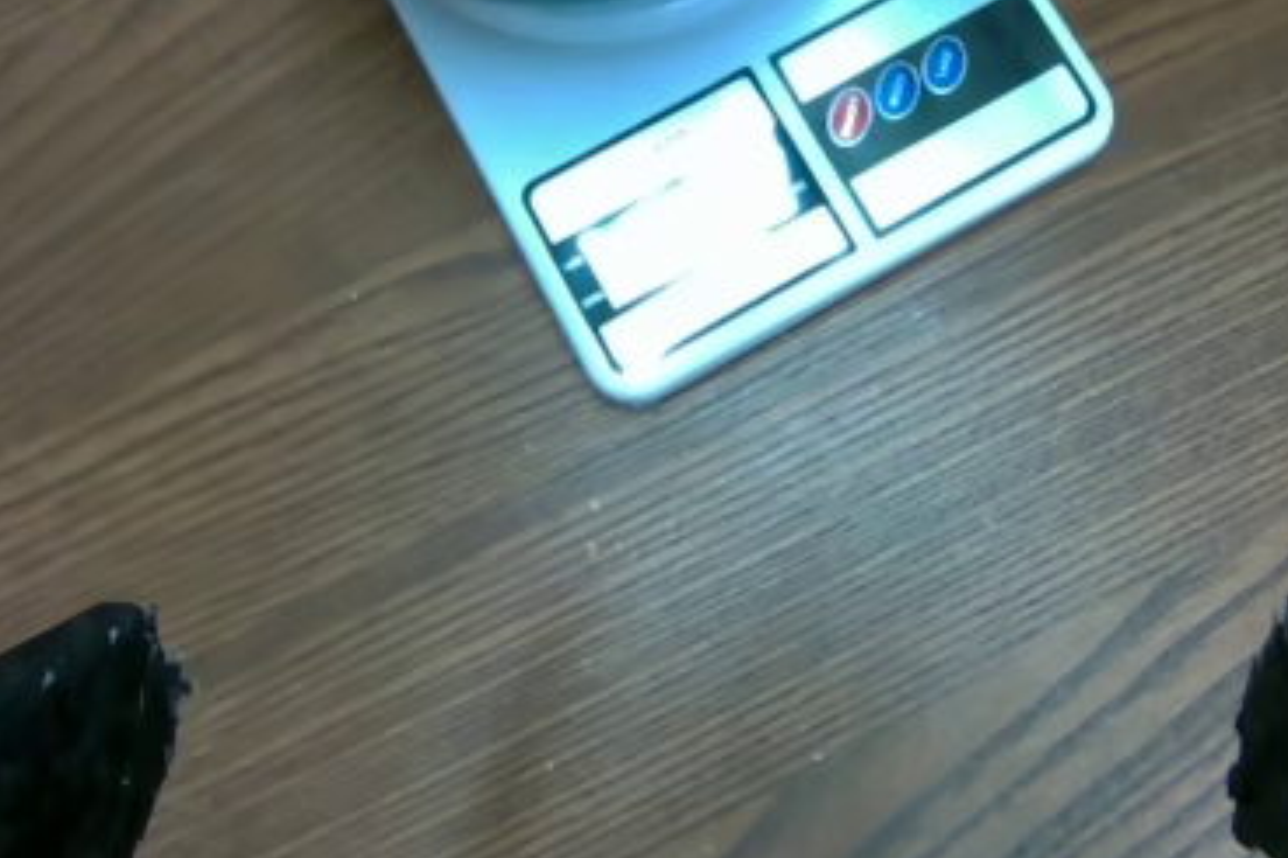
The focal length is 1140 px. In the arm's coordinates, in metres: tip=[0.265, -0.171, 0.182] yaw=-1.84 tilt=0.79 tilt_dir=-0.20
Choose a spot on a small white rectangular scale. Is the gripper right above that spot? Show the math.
Small white rectangular scale: at (747, 127)
Going straight down, the gripper lands at: (768, 663)
Error right in the picture ≈ -0.006 m
Error up in the picture ≈ 0.130 m
Picture right, in the arm's axes = (cos(yaw), sin(yaw)) = (cos(-1.84), sin(-1.84)) = (-0.266, -0.964)
Picture up, in the arm's axes = (-sin(yaw), cos(yaw)) = (0.964, -0.266)
Move = error right × picture right + error up × picture up = -0.006 × (-0.266, -0.964) + 0.130 × (0.964, -0.266) = (0.127, -0.029) m
Target = tip + move = (0.265, -0.171) + (0.127, -0.029) = (0.392, -0.200) m
Distance to move = √(0.127² + (-0.029)²) = 0.130 m
Lined up (within 0.02 m)? 0.130 ≥ 0.02, so no
